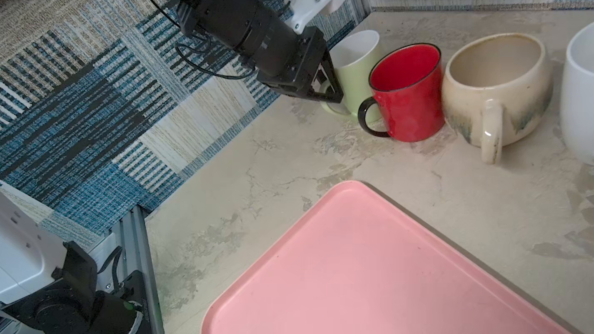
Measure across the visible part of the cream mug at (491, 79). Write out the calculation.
Real span: about 11.0 cm
Opposite edges: (462, 47), (535, 127)
Span in the image = sqrt((535 - 462)^2 + (127 - 47)^2) = 108 px
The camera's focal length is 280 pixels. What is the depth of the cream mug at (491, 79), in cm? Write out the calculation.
Distance = focal length * real span / span in the image = 280 * 11.0 / 108 = 28.5 cm
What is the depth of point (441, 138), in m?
0.37
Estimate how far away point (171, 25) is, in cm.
55.6
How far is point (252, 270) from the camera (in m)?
0.37
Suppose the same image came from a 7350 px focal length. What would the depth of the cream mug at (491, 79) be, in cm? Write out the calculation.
Distance = focal length * real span / span in the image = 7350 * 11.0 / 108 = 748.6 cm
